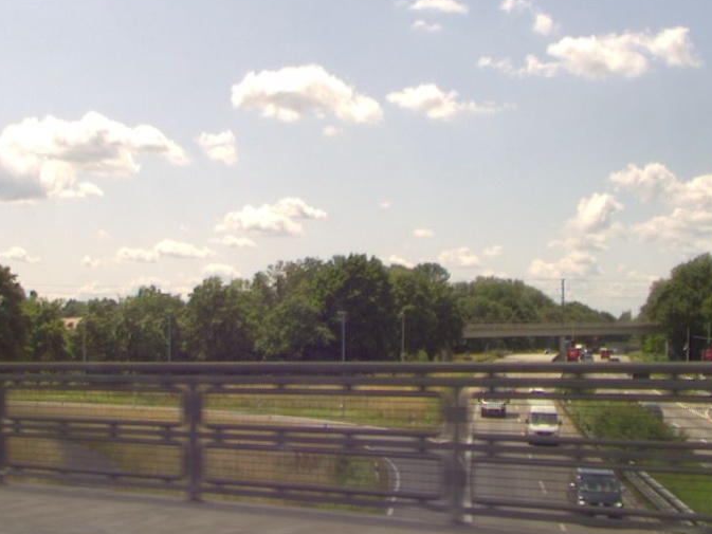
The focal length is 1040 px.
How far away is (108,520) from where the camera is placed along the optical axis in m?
7.10

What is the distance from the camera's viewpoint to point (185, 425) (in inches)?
311

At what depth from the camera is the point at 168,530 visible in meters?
6.67

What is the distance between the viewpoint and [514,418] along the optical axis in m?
6.70

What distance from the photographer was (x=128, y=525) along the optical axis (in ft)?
22.7

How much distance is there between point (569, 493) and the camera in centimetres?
653
